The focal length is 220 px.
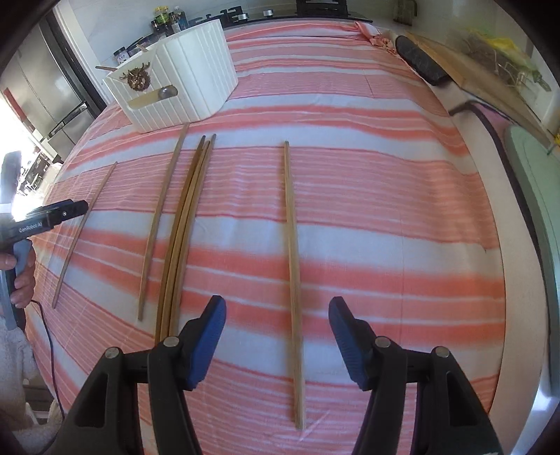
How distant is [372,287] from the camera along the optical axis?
0.129m

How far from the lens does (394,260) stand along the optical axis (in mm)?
133

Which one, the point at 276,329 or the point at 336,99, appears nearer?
the point at 276,329

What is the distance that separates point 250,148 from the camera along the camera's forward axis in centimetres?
19.6

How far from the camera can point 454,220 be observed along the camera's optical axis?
0.131m

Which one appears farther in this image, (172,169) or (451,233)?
(172,169)

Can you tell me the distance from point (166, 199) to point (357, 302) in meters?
0.188

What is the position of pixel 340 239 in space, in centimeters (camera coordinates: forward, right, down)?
(14.6, 4.5, -0.2)

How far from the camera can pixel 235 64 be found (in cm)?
31.2

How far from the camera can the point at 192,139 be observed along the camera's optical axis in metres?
0.220

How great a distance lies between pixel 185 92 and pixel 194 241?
7.26 inches

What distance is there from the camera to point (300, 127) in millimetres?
198

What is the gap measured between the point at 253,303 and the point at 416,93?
0.336 meters

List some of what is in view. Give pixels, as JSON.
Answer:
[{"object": "wooden board", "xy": [465, 66]}]

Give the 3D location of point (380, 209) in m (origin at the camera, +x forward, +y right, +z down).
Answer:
(0.150, 0.080, -0.025)

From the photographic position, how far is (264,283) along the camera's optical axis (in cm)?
14.3

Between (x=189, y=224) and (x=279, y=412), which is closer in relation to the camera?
(x=279, y=412)

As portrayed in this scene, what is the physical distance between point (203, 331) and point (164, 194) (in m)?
0.160
